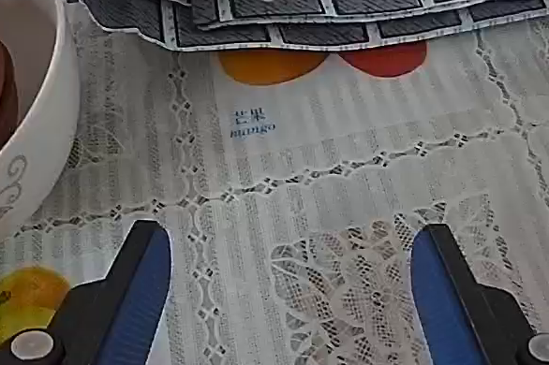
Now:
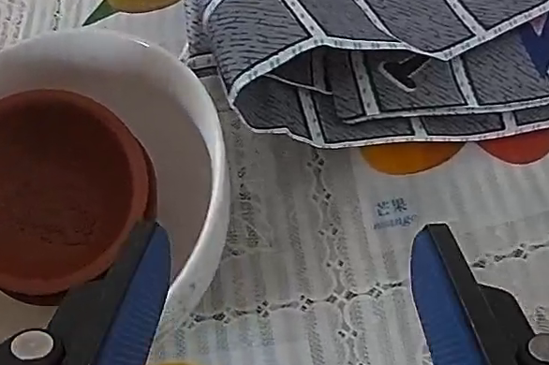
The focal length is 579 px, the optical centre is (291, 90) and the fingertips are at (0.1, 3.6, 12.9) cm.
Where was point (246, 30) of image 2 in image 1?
out of view
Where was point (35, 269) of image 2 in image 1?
out of view
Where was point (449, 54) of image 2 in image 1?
out of view
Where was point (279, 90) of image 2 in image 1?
[139, 0]
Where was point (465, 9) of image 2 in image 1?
out of view
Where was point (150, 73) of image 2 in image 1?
out of view
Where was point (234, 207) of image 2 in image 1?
[93, 114]
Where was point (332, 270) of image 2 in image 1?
[186, 175]
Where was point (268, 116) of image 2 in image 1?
[122, 19]
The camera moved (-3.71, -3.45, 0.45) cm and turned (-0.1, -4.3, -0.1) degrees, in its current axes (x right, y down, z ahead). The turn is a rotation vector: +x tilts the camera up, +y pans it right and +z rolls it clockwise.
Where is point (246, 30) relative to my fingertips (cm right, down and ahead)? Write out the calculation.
In image 1: out of view, so can't triangulate
Depth by eye ≈ 18.9 cm
Right of the camera = (x − centre x) × depth ÷ focal length = (246 − 291) × 18.9 ÷ 579 = -1.5 cm
Down from the camera = (y − centre y) × depth ÷ focal length = (30 − 90) × 18.9 ÷ 579 = -2.0 cm
From the fingertips = (right, down, depth) − fingertips = (-1.5, -2.0, 18.9) − (0.1, 3.6, 12.9) = (-1.6, -5.6, 6.0) cm
Between the fingers? no
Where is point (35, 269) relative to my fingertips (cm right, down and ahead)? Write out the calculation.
In image 1: out of view, so can't triangulate
Depth by eye ≈ 16.5 cm
Right of the camera ≈ -8.2 cm
Down from the camera ≈ 5.7 cm
From the fingertips = (right, down, depth) − fingertips = (-8.2, 5.7, 16.5) − (0.1, 3.6, 12.9) = (-8.3, 2.1, 3.6) cm
Between the fingers? no
